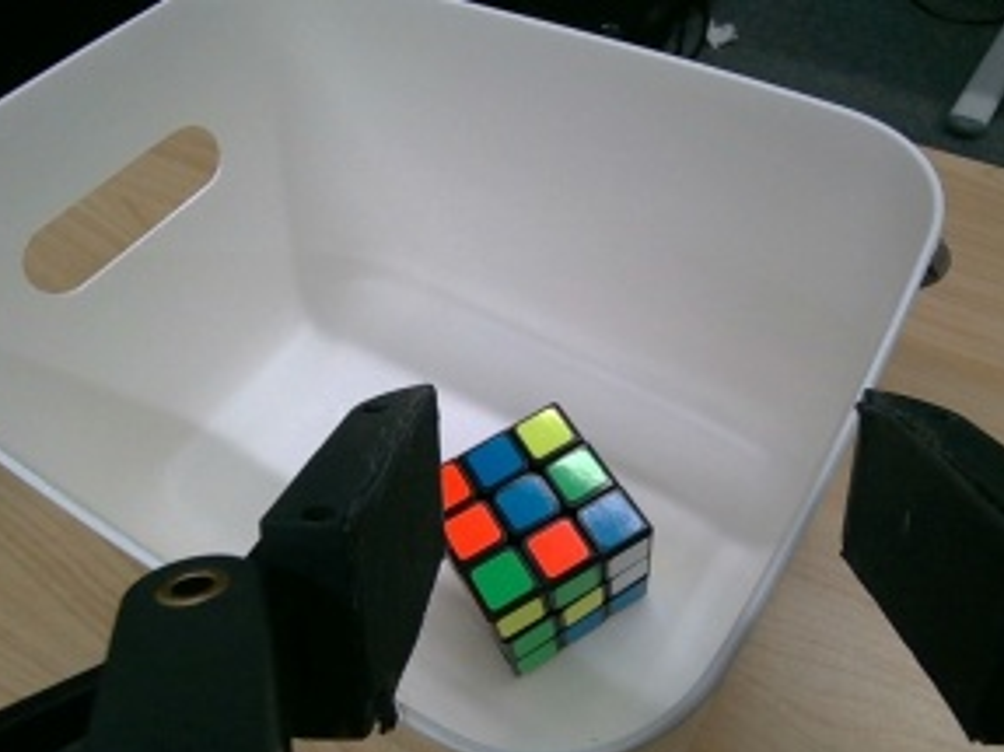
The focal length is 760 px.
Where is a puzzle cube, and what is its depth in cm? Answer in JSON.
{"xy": [543, 522], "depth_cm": 23.4}
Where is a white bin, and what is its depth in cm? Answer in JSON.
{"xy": [529, 218], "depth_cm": 30.3}
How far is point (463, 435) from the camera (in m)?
0.323
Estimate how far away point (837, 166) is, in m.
0.214
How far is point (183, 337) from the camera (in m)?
0.313
